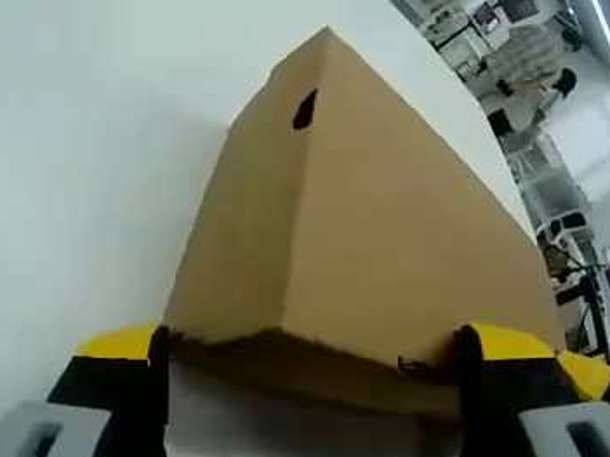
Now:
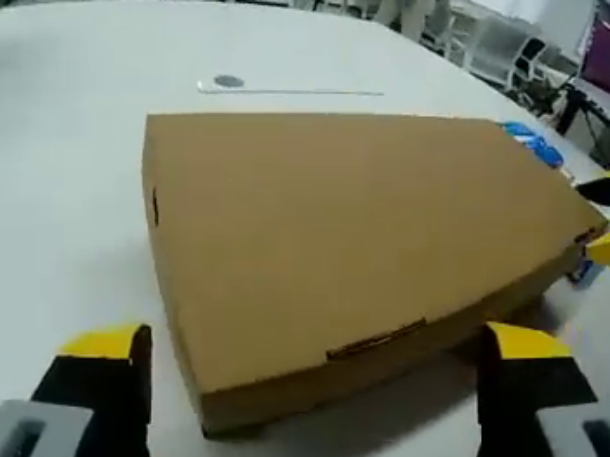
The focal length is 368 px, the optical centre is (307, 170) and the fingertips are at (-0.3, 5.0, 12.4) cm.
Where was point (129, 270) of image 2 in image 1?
[191, 141]
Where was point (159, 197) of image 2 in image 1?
[315, 105]
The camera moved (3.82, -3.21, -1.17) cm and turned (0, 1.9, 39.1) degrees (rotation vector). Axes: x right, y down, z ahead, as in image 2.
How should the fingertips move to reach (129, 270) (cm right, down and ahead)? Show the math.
Match in image 1: (191, 141)
Lens distortion: too large to triangulate
Depth ≈ 20.8 cm
Right of the camera ≈ -11.3 cm
Down from the camera ≈ 6.4 cm
From the fingertips = (right, down, depth) - fingertips = (-11.3, 6.4, 20.8) - (-0.3, 5.0, 12.4) = (-11.0, 1.4, 8.4) cm
Between the fingers? no
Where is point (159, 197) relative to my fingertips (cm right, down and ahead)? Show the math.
Match in image 1: (315, 105)
Lens distortion: small
With the camera's turn undone = (315, 105) rotated by (0, -1.9, -39.1) degrees = (261, 118)
Parallax in x = 261 - 159 = 102 px
Pixels from centre = 261 - 307 = -46 px
Depth = (focal length * move right - pixels from centre * move ahead) / parallax = (368 * 3.82 - (-46) * (-1.17)) / 102 = (1405.76 - 53.82) / 102 = 1351.94 / 102 = 13.3 cm
Right of the camera ≈ -5.7 cm
Down from the camera ≈ 1.0 cm
From the fingertips = (right, down, depth) - fingertips = (-5.7, 1.0, 13.3) - (-0.3, 5.0, 12.4) = (-5.4, -4.0, 0.9) cm
Between the fingers? no
